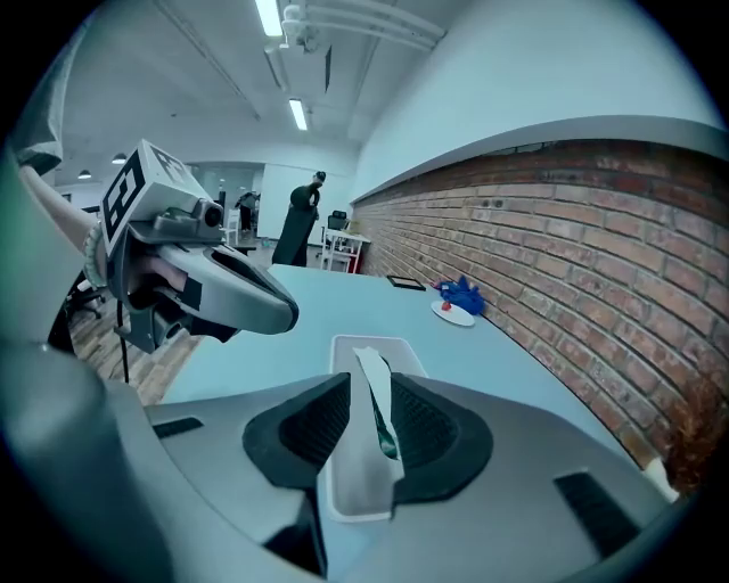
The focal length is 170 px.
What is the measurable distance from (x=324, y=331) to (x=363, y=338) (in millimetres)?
117

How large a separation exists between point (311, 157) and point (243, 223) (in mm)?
2572

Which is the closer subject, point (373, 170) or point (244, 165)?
point (373, 170)

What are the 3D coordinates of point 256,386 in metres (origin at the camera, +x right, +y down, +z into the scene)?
(-0.147, 0.129, 0.187)

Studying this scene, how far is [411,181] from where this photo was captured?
4.279ft

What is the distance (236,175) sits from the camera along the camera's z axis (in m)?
3.611

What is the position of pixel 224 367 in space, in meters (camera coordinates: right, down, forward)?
(-0.207, 0.113, 0.195)

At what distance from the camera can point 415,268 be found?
3.750 ft

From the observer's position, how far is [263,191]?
3708 mm

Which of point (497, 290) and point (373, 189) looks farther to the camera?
point (373, 189)

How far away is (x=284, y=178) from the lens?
12.015 feet

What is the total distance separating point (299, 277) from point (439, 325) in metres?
0.479

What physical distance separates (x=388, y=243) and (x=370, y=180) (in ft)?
3.927

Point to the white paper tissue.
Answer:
(371, 376)

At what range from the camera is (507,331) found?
48.4 cm

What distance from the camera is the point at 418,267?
1.100m

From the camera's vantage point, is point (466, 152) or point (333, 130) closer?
point (466, 152)

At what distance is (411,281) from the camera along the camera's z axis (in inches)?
30.56
